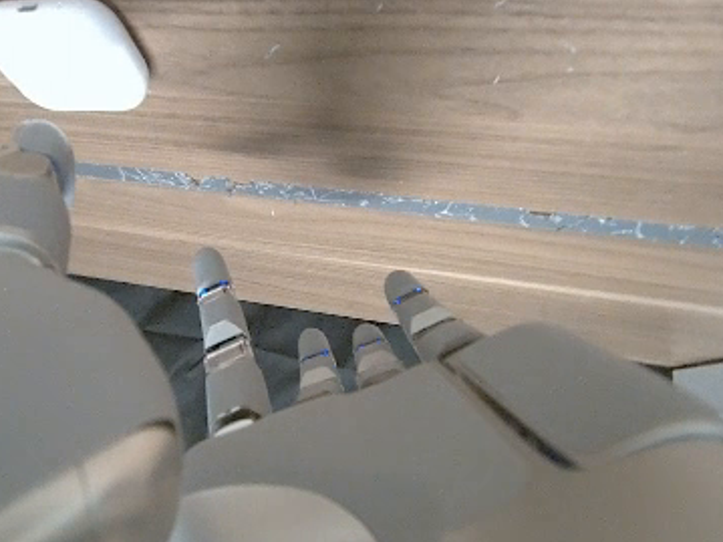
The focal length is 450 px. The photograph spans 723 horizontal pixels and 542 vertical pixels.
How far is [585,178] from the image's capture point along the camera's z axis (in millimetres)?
234

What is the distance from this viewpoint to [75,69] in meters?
0.155

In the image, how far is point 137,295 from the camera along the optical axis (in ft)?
1.665

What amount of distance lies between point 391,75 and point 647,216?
0.515ft

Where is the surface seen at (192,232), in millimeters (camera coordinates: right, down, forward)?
(-135, -28, 337)

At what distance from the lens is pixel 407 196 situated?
0.259 metres

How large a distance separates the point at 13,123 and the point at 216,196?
4.74 inches

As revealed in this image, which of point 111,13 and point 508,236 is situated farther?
point 508,236

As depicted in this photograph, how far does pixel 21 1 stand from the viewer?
14.4 cm

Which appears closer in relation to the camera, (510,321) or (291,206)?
(291,206)

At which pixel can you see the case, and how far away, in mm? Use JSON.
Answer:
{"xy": [61, 55], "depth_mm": 150}

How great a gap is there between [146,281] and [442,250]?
0.343 metres

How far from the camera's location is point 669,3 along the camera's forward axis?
15.2 centimetres

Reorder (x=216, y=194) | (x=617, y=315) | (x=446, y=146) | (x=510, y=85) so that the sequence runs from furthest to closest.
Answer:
(x=617, y=315) → (x=216, y=194) → (x=446, y=146) → (x=510, y=85)

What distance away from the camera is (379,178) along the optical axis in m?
0.245

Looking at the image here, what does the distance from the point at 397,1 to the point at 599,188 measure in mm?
138

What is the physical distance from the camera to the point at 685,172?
22.6 centimetres

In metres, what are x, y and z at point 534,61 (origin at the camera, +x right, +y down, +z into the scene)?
(0.055, -0.064, 0.171)
